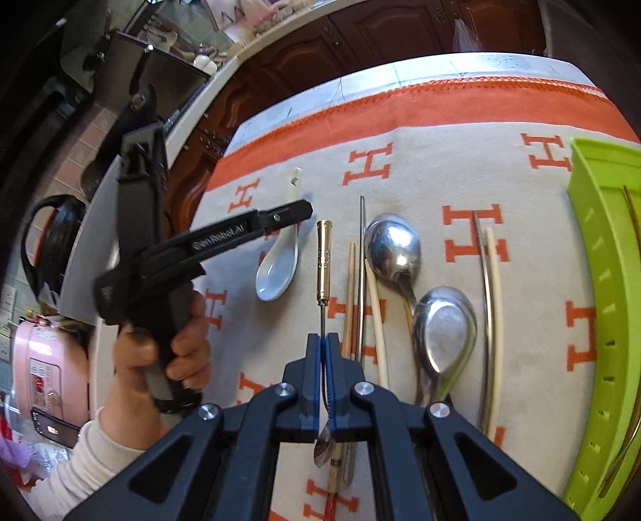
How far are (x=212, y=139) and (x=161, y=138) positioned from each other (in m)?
0.517

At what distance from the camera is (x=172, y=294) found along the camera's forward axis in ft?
0.433

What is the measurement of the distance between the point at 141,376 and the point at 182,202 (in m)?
0.444

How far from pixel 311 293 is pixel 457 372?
0.409 ft

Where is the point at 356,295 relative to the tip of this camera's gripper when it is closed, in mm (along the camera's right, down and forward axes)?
(24, -22, 45)

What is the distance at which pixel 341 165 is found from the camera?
0.225 m

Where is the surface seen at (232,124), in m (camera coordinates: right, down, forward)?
(-0.262, -0.445, 0.588)

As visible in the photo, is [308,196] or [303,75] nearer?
[308,196]

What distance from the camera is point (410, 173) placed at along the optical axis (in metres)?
0.182

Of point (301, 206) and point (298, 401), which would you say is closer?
point (298, 401)

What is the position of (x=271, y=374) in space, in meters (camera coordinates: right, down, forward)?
(-0.042, 0.082, 0.190)

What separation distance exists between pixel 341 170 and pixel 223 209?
184mm

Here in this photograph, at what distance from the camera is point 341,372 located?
0.091 m

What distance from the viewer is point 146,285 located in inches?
4.41

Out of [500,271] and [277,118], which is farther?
[277,118]

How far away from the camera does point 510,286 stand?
0.120 meters

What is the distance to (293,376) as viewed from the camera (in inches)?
3.64

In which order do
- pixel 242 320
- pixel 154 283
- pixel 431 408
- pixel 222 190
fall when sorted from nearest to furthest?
1. pixel 431 408
2. pixel 154 283
3. pixel 242 320
4. pixel 222 190

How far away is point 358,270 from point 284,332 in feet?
0.258

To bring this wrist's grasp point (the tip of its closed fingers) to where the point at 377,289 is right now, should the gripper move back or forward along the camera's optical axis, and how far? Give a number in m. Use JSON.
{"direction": "forward", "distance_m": 0.038}

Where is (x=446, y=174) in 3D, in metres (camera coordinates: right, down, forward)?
(0.099, -0.081, 0.164)

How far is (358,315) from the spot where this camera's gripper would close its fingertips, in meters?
0.045

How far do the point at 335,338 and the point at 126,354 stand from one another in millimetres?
141

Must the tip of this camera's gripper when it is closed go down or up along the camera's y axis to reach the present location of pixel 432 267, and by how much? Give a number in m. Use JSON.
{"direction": "up", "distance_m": 0.042}

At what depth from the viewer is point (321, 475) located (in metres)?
0.139

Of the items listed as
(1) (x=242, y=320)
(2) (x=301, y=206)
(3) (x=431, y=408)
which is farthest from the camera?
(1) (x=242, y=320)

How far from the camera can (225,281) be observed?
0.852 feet
